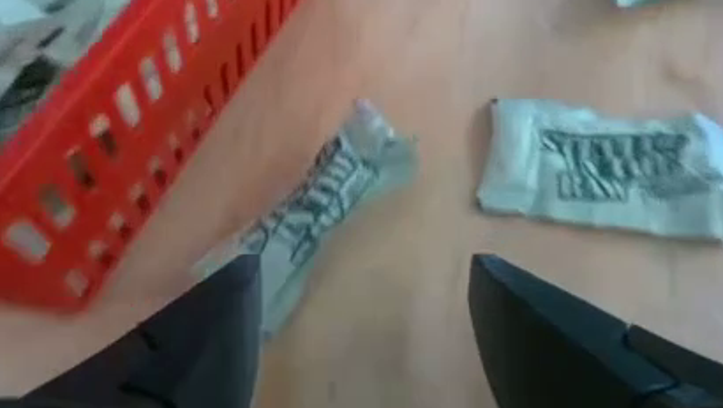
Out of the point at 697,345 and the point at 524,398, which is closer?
the point at 524,398

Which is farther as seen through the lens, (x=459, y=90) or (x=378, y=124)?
(x=459, y=90)

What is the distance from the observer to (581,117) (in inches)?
5.44

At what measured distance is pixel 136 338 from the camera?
0.233ft

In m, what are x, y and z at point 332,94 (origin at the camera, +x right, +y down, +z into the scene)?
(-0.008, -0.028, 0.148)

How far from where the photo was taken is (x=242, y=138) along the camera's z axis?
14.2cm

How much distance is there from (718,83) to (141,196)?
5.52 inches

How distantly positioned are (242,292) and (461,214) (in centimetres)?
6.0

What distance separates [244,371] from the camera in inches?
3.54

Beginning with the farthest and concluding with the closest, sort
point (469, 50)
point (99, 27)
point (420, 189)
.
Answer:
point (469, 50)
point (420, 189)
point (99, 27)

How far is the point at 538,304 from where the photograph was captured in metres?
0.09

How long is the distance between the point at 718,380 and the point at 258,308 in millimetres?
67

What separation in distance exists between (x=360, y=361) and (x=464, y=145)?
57 millimetres

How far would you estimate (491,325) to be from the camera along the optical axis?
0.329ft

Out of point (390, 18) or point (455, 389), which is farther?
point (390, 18)

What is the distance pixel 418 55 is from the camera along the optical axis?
0.15m

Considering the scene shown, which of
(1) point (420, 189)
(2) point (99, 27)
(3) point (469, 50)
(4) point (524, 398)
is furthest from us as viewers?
(3) point (469, 50)

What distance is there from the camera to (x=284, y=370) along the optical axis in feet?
0.38

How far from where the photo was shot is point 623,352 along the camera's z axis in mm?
73

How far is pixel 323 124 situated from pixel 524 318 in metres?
0.07

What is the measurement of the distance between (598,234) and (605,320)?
0.05 meters

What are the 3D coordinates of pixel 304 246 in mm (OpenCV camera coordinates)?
(-12, 8, 116)

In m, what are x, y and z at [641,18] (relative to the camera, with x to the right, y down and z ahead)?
(0.075, -0.050, 0.158)
